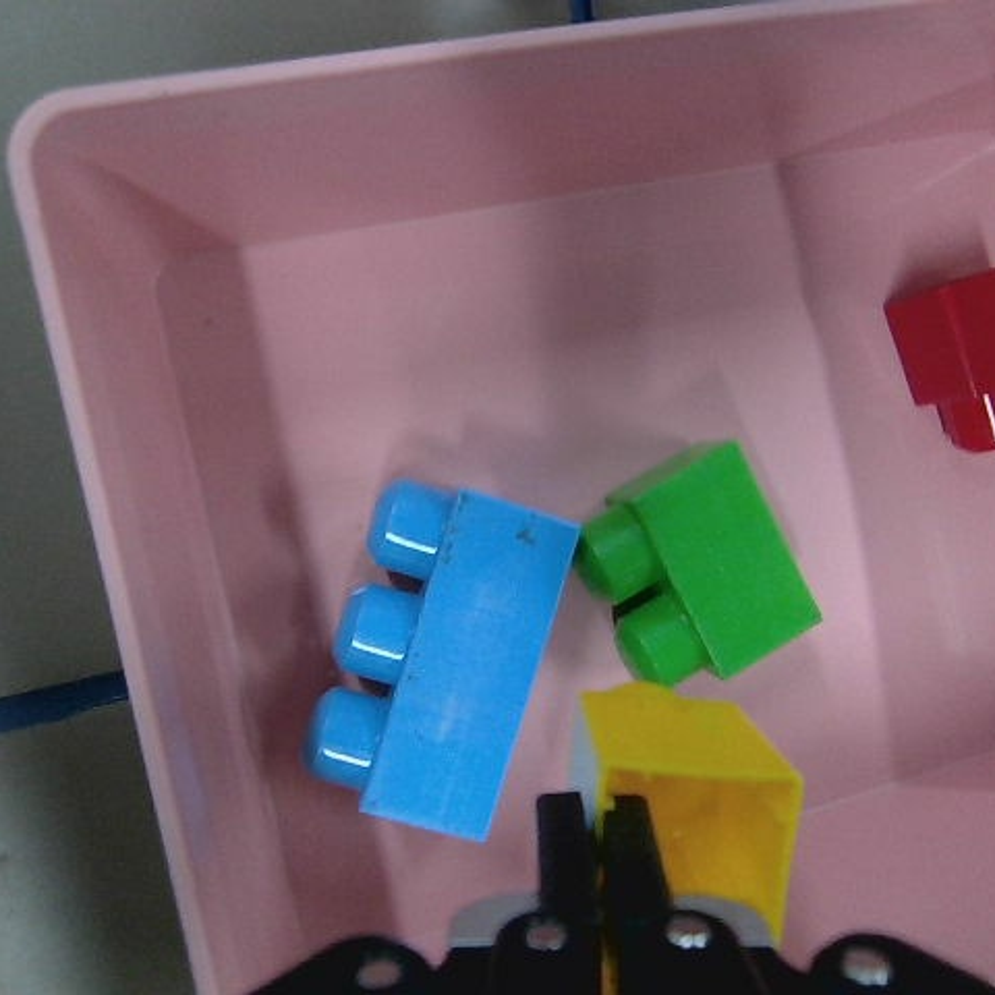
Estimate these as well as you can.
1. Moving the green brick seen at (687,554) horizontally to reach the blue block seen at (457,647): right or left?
left
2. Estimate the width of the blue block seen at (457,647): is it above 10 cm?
no
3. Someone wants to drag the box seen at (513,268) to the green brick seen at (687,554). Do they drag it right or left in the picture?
right
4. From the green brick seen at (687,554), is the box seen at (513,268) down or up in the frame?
up
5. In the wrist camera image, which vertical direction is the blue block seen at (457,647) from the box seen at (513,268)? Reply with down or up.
down
